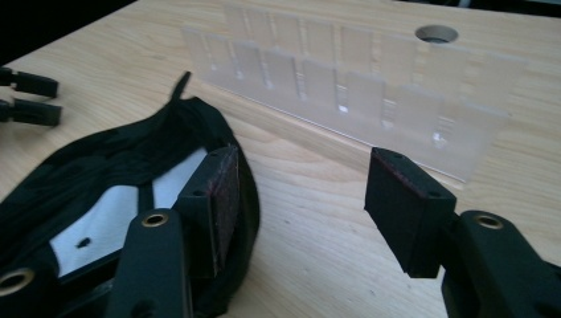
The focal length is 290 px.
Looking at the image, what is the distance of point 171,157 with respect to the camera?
249 millimetres

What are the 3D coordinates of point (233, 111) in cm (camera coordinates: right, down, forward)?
(-4.6, -4.9, 29.9)

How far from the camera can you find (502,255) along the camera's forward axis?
0.185 ft

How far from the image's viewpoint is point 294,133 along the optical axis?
0.267m

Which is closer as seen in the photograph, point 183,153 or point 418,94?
point 418,94

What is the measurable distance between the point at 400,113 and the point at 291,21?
5.96 inches

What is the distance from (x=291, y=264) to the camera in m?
0.187

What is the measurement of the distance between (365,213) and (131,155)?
0.206m

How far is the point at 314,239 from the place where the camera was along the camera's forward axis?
19.7 cm

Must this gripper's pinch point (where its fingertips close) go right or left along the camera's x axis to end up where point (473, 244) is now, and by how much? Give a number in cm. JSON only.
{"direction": "right", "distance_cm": 3.3}

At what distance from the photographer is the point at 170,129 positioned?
25.9 centimetres

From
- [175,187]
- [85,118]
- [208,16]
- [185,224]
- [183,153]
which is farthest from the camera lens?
[208,16]

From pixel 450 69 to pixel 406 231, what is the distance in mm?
199

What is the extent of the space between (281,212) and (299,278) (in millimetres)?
50

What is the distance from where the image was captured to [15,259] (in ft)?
0.658

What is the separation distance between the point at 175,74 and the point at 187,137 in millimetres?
150

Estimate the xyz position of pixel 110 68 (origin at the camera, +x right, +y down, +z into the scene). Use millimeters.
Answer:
(-233, -127, 397)

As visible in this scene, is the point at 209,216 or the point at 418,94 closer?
the point at 209,216

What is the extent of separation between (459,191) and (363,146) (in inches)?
3.12

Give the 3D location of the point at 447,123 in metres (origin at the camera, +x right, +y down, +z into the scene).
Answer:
(0.113, -0.023, 0.187)

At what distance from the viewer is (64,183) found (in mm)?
238

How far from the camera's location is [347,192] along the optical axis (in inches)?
8.61

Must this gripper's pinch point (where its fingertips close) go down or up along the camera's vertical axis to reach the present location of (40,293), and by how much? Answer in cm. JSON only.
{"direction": "down", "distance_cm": 2.2}

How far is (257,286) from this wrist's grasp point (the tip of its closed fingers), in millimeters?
107

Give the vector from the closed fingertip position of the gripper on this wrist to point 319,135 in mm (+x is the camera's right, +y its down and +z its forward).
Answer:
(30, -25, 151)

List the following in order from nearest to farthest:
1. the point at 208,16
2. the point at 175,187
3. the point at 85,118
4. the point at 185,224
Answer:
the point at 185,224, the point at 175,187, the point at 85,118, the point at 208,16

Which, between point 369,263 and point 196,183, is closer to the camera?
point 196,183
